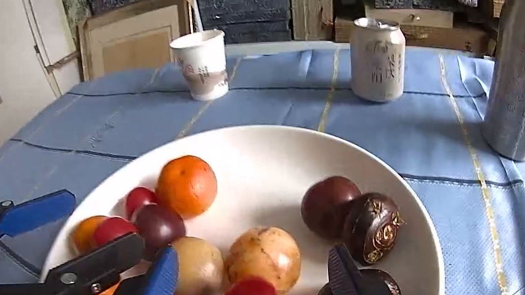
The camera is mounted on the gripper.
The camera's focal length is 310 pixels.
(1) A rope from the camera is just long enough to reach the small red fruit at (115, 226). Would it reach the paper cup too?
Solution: No
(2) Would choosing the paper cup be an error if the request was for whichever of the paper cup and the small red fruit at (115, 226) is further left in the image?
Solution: Yes
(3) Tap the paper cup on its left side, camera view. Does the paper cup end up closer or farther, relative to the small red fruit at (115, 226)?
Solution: Farther
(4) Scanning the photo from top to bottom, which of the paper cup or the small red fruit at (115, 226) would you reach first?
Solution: The paper cup
